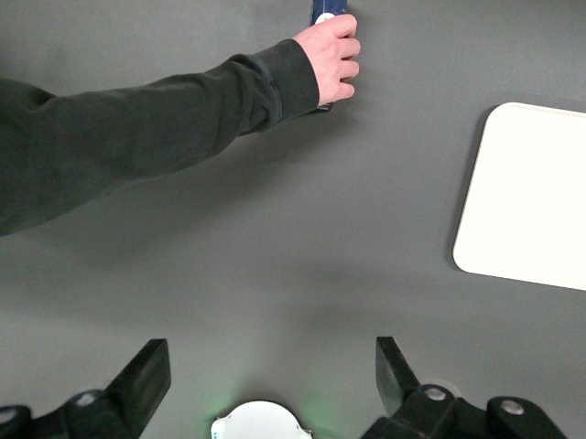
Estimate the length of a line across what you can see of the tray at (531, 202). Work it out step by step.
Actual span ≈ 27.2 cm
Opposite edges: (517, 279), (544, 107)
Span in pixels = √((544 − 517)² + (279 − 107)²) = 174 px
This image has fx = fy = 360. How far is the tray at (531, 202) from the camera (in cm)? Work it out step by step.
Depth = focal length × actual span / span in pixels = 360 × 27.2 / 174 = 56.3 cm
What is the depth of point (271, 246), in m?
0.581
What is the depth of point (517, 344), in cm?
63.0
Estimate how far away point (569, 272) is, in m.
0.580
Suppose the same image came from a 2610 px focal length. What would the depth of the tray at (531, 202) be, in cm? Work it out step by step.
Depth = focal length × actual span / span in pixels = 2610 × 27.2 / 174 = 408.0 cm
